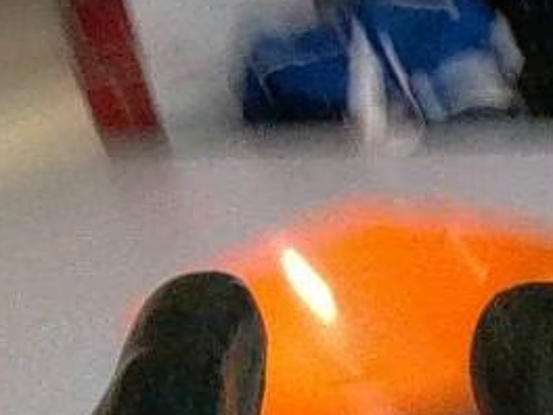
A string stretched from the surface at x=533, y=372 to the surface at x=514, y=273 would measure 285 mm.
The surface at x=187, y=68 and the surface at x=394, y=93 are 324 mm apart.
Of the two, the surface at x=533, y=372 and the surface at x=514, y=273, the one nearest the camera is the surface at x=533, y=372.
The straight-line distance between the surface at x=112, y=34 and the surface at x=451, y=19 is 428 mm.
